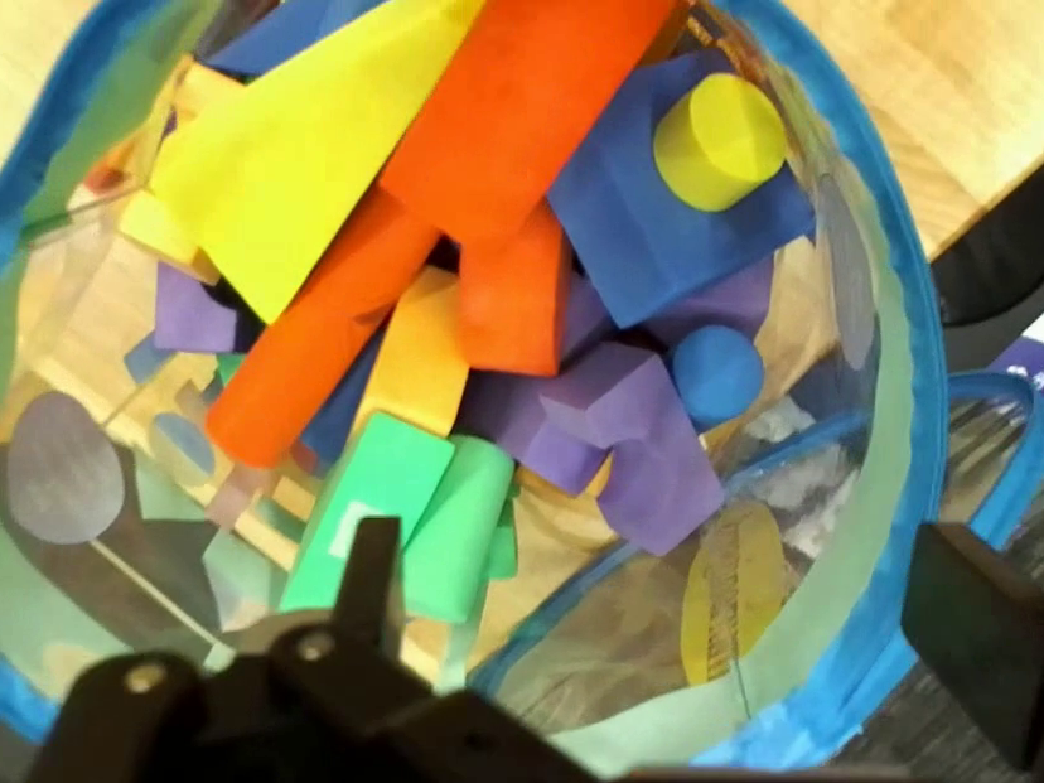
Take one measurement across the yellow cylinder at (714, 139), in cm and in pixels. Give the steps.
Physical size ≈ 3.5 cm
Endpoints: (679, 100), (756, 187)
Size in pixels = √((756 - 679)² + (187 - 100)²) = 116 px
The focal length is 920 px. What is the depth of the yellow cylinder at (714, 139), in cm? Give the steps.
Depth = focal length · physical size / size in pixels = 920 · 3.5 / 116 = 27.8 cm
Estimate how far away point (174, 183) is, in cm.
34.8
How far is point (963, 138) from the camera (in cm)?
43.5
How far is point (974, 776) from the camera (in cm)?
179.1
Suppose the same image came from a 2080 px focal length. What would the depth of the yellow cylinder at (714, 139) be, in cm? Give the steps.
Depth = focal length · physical size / size in pixels = 2080 · 3.5 / 116 = 62.8 cm
